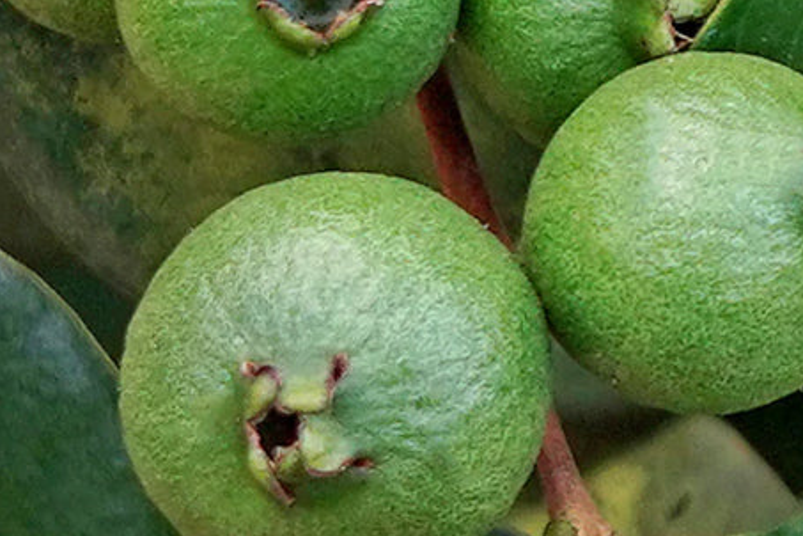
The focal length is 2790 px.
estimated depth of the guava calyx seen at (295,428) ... 17 cm.
